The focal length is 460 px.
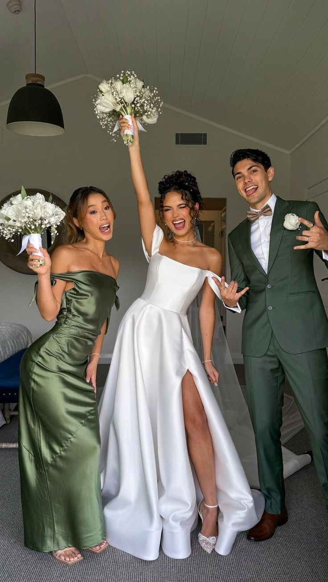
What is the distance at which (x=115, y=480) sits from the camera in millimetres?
2484

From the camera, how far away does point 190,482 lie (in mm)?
2348

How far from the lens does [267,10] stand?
3527mm

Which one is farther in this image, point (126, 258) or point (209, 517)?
point (126, 258)

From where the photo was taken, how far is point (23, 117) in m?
3.61

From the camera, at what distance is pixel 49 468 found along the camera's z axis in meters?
2.20

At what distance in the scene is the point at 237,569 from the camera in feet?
7.04

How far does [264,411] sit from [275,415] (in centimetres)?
7

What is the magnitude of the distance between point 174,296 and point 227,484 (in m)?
1.04

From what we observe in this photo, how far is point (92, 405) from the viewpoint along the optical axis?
2.29 meters

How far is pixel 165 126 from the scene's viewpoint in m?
6.75

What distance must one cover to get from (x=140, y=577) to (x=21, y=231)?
5.46 ft

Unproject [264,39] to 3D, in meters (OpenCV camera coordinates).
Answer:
(0.87, -2.18, 3.95)

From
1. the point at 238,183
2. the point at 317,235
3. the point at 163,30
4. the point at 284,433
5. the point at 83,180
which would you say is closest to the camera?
the point at 317,235

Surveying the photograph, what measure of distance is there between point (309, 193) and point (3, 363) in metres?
4.12

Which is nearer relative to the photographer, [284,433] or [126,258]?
[284,433]

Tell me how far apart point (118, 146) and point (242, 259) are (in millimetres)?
4759

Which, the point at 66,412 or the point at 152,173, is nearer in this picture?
the point at 66,412

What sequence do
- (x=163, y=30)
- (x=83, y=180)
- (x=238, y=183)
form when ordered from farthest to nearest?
(x=83, y=180) → (x=163, y=30) → (x=238, y=183)

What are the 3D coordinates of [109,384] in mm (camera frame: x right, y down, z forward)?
(-305, 522, 2547)

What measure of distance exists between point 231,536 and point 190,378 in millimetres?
812

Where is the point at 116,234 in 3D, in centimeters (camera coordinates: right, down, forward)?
(-71, -85, 685)

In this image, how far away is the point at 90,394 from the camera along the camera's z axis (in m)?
2.30
